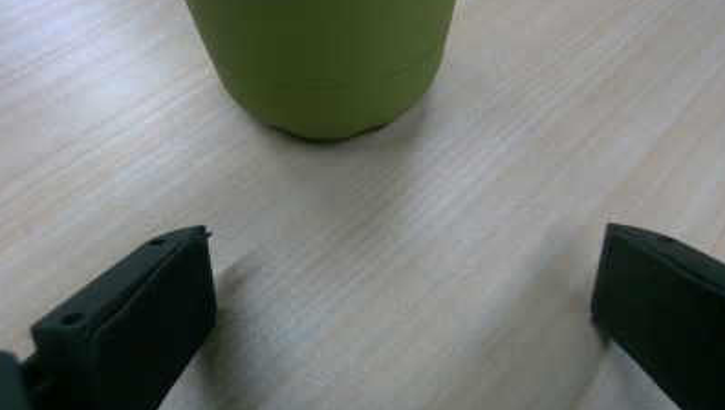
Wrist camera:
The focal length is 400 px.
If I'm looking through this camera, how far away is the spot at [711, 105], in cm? 13 cm.
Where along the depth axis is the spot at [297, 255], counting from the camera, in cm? 10 cm.
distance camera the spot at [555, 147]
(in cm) 12 cm.
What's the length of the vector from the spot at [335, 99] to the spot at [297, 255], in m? 0.04 m.
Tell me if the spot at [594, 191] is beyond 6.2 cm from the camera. Yes.
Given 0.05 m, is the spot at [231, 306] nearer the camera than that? No.
